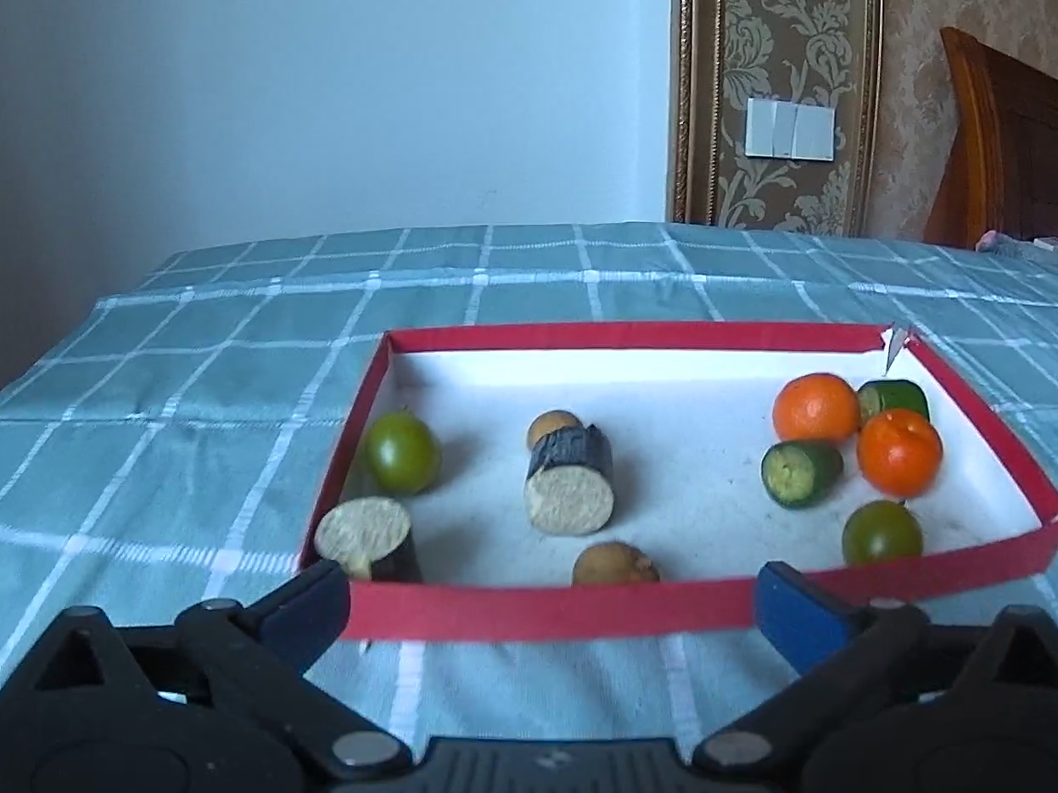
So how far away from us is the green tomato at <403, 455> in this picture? Approximately 25.7 cm.
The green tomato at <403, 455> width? Approximately 3.1 cm.
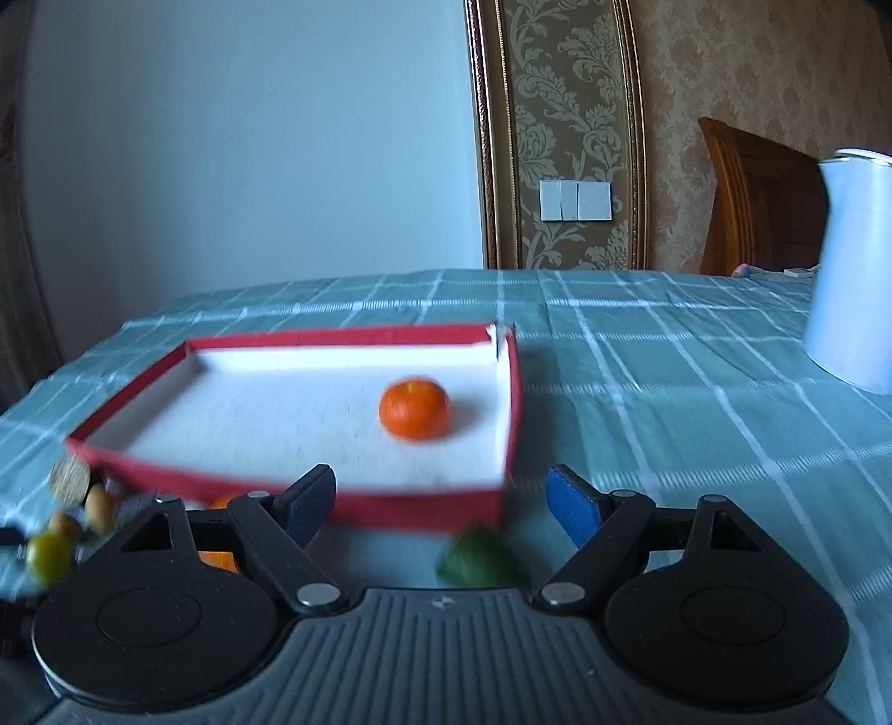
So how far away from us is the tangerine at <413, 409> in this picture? Approximately 24.1 cm.
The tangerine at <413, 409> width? Approximately 4.4 cm.
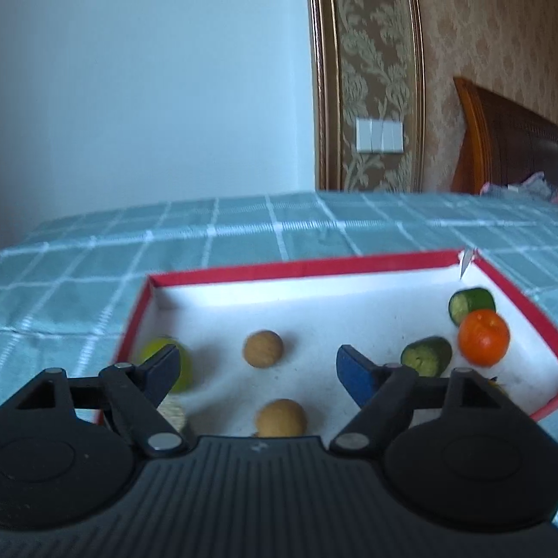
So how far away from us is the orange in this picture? Approximately 18.0 cm.
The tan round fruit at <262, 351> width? Approximately 2.6 cm.
